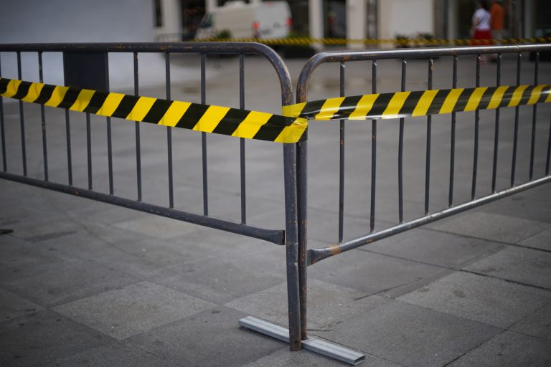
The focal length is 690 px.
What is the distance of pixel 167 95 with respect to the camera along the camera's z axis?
172 inches

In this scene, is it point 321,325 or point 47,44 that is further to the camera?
point 47,44

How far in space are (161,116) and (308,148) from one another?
17.5ft

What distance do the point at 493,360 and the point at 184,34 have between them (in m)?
43.7

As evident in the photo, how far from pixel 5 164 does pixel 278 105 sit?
823cm

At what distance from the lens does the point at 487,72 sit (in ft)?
62.8

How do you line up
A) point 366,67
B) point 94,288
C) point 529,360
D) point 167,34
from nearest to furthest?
point 529,360
point 94,288
point 366,67
point 167,34

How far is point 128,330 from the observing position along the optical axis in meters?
3.96

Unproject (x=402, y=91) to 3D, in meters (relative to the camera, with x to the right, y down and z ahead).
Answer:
(0.77, -0.56, 4.19)

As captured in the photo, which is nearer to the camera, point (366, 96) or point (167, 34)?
point (366, 96)

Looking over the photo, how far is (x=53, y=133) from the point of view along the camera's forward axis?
11.2 metres

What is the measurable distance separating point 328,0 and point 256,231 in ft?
120

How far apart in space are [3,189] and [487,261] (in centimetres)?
511

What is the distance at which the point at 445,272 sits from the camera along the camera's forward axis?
15.7 ft

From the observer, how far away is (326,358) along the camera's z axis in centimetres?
357

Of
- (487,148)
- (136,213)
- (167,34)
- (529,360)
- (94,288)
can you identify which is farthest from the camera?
(167,34)

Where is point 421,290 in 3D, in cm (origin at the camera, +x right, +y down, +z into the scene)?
(94, 69, 448)

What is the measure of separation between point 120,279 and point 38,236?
136 centimetres

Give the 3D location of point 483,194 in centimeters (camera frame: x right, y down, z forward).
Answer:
(204, 11, 679)

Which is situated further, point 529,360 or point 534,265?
point 534,265

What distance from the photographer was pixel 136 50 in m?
4.24

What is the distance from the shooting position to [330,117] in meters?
3.64

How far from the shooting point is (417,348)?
3.64 m
